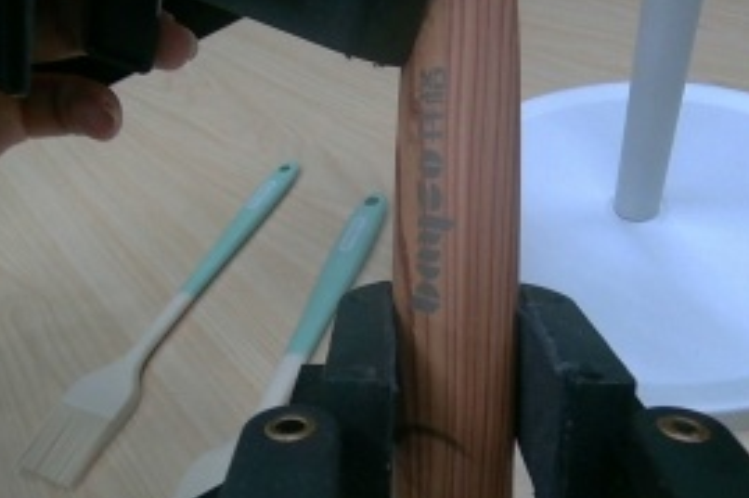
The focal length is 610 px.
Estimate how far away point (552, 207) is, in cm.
27.3
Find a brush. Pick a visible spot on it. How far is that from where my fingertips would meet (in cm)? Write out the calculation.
Where the fingertips would meet: pixel (445, 329), depth ≈ 11.2 cm
Brush: pixel (101, 399), depth ≈ 25.1 cm
Forward = object depth − fingertip depth = 25.1 − 11.2 = 13.9 cm
Right of the fingertips ≈ -13.2 cm
Down from the fingertips ≈ 3.7 cm
Straight-line distance = √(forward² + right² + down²) = √(13.9² + (-13.2)² + 3.7²) = 19.5 cm
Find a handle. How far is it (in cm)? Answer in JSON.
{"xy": [352, 249], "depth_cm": 28.3}
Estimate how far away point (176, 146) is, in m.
0.398
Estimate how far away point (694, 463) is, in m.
0.062
